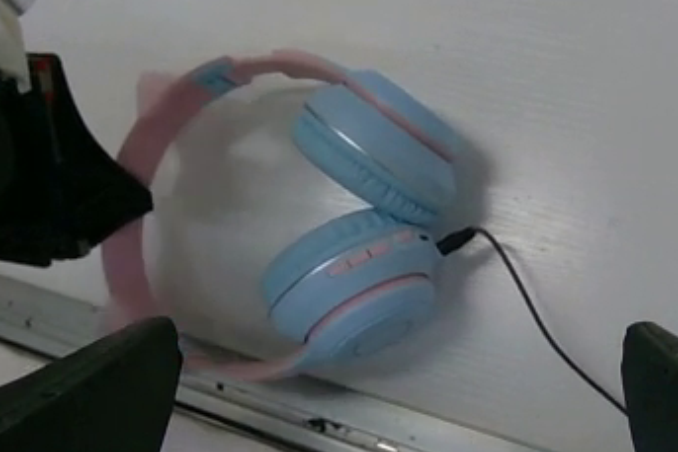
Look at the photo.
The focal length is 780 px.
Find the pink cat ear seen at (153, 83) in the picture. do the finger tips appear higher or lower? lower
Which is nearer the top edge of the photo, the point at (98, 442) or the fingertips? the fingertips
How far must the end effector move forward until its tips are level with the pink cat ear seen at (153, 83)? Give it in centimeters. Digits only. 31
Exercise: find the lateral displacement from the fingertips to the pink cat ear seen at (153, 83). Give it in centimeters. 17 left
